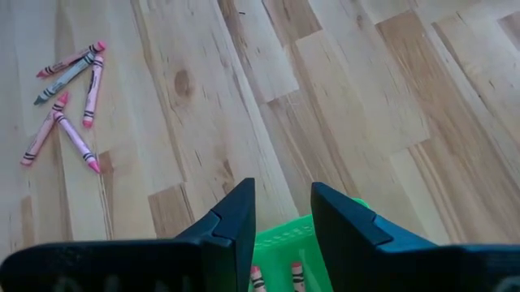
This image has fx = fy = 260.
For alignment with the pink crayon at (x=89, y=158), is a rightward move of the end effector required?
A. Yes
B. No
B

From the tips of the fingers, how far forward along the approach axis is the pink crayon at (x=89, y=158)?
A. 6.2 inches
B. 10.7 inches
A

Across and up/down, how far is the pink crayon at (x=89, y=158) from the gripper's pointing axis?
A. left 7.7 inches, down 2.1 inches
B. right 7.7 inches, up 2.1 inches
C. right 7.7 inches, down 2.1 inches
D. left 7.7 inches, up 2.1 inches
A

